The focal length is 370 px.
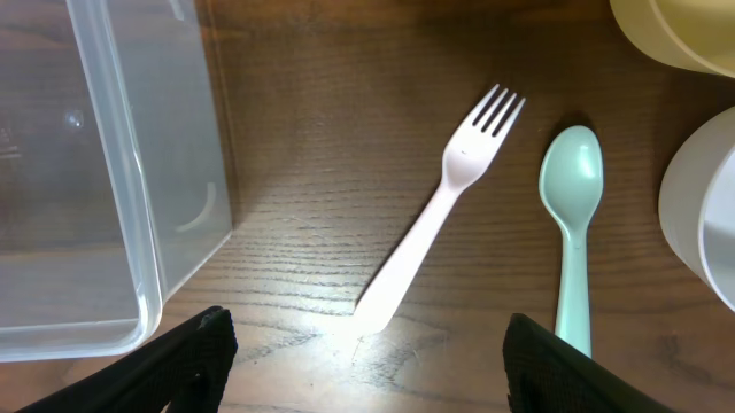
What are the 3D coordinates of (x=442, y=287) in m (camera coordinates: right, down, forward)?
(0.048, 0.050, 0.227)

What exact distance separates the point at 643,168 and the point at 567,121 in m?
0.050

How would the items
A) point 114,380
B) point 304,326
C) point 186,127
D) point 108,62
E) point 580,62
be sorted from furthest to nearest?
point 304,326, point 186,127, point 580,62, point 108,62, point 114,380

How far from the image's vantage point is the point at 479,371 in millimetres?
238

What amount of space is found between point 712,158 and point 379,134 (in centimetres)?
15.5

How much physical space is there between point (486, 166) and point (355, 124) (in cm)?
7.6

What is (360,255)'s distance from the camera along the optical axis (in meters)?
0.226

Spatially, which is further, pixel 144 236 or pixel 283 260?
pixel 283 260

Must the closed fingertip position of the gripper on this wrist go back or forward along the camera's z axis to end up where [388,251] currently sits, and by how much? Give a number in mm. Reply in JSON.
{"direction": "forward", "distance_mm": 129}

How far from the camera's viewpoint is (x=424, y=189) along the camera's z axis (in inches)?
8.42

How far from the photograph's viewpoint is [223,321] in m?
0.091

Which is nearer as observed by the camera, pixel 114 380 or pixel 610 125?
pixel 114 380

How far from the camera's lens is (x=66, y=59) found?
210mm

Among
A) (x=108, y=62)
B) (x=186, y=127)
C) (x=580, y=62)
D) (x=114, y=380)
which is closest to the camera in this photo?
(x=114, y=380)

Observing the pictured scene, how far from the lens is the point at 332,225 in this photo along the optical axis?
0.731ft

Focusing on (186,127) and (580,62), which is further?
(186,127)

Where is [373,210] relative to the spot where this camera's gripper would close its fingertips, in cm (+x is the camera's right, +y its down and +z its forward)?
(0.6, -3.2, 12.4)

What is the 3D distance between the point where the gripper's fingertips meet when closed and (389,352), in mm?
158

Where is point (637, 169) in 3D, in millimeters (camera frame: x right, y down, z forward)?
(150, -20, 203)

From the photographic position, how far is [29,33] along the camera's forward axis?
208 mm

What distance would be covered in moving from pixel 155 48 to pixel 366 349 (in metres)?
0.217

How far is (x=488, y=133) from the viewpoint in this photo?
201 mm

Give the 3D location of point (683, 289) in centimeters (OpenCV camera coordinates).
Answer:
(18.7, 5.0, 21.6)

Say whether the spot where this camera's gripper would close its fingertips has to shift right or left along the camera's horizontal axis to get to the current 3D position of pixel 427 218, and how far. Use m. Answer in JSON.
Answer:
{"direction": "right", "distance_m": 0.037}

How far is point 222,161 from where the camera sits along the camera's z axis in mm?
219

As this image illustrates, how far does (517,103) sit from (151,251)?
0.185m

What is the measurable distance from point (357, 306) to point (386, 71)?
14.1cm
